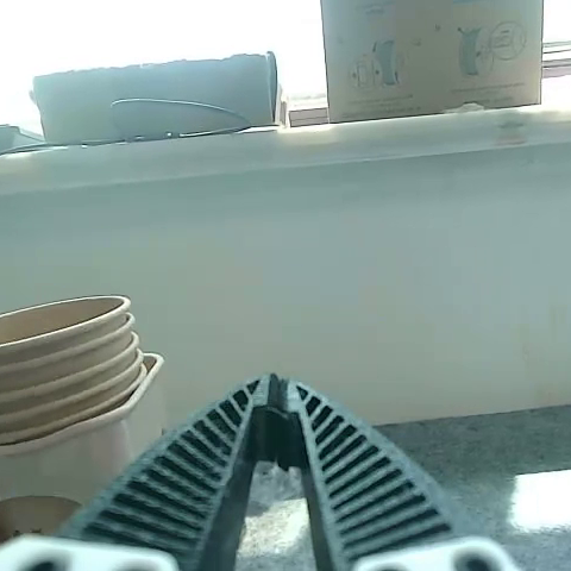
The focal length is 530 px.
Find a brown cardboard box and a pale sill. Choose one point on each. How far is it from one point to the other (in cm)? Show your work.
Brown cardboard box: at (432, 54), depth ≈ 47.2 cm
Pale sill: at (396, 125), depth ≈ 42.4 cm
Offset across the image ≈ 8.6 cm
Depth offset = 47.2 - 42.4 = 4.8 cm
Straight-line distance = √(offset across the image² + depth offset²) = √(8.6² + 4.8²) = 9.8 cm
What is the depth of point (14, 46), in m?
0.76
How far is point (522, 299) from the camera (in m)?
0.49
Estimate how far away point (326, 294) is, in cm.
48.3
